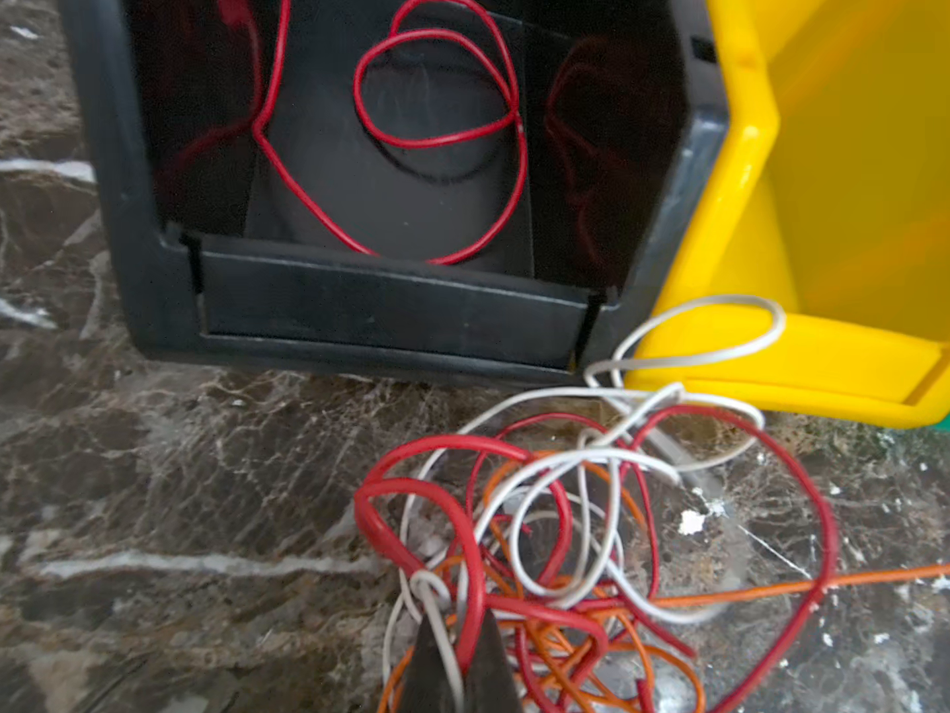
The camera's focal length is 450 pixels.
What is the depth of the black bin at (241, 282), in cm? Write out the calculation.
Actual size ≈ 11.8 cm
Opposite edges: (99, 186), (703, 186)
Size in the image = 703 − 99 = 604 px
Distance from the camera = focal length × actual size / size in the image = 450 × 11.8 / 604 = 8.8 cm
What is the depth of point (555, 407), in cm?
15.2
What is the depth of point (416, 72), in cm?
17.4
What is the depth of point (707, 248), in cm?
10.2
